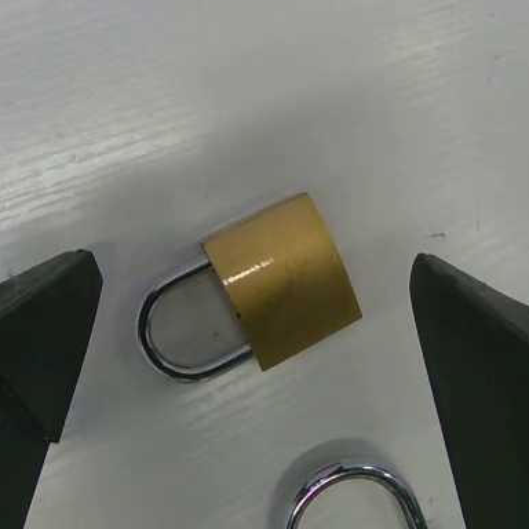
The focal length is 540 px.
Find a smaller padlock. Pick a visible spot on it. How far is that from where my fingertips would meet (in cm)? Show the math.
Where the fingertips would meet: at (252, 262), depth ≈ 15.0 cm
Smaller padlock: at (277, 263), depth ≈ 17.5 cm
Forward = object depth - fingertip depth = 17.5 - 15.0 = 2.5 cm
Right of the fingertips ≈ 0.7 cm
Down from the fingertips ≈ 0.3 cm
Distance = sqrt(forward^2 + right^2 + down^2) = sqrt(2.5^2 + 0.7^2 + 0.3^2) = 2.6 cm
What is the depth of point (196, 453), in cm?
18.6
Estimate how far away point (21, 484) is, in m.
0.109
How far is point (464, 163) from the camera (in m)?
0.210
